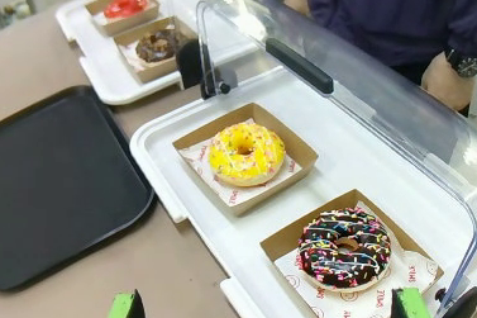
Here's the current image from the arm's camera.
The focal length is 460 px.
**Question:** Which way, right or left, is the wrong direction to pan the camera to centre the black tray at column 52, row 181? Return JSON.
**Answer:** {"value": "right"}

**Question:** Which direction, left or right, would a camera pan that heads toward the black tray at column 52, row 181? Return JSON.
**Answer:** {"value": "left"}

